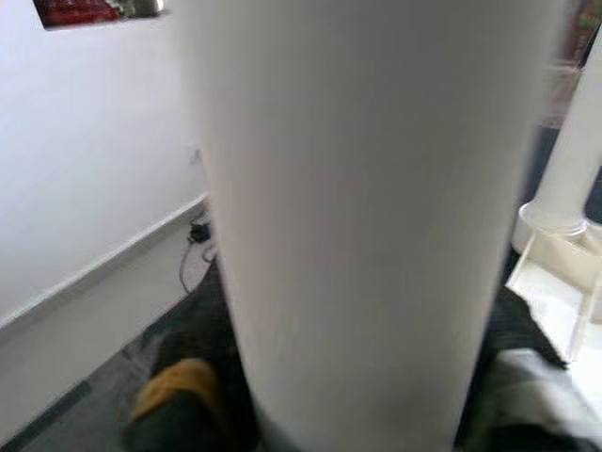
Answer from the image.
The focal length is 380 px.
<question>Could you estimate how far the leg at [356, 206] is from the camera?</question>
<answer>5.9cm</answer>
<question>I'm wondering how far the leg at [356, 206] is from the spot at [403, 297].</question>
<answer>1.7cm</answer>
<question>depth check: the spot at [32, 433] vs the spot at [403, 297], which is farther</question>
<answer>the spot at [32, 433]</answer>
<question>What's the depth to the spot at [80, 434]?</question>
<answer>24.5cm</answer>
